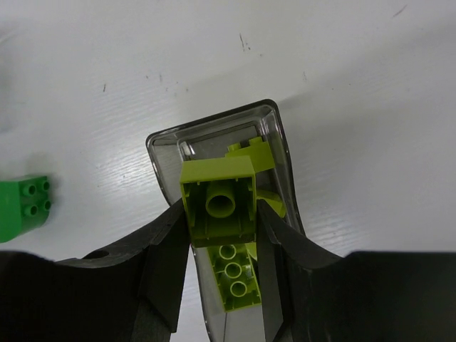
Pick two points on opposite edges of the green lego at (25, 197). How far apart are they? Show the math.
True span ≈ 4.2 cm
Opposite edges: (25, 177), (25, 231)
Span in the image = 231 - 177 = 54 px
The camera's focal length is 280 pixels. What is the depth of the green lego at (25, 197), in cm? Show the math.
Depth = focal length × true span / span in the image = 280 × 4.2 / 54 = 21.8 cm
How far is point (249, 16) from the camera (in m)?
0.215
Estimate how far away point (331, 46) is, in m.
0.217
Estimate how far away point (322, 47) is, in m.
0.217
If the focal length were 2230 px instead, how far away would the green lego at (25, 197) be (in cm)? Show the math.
Depth = focal length × true span / span in the image = 2230 × 4.2 / 54 = 173.4 cm
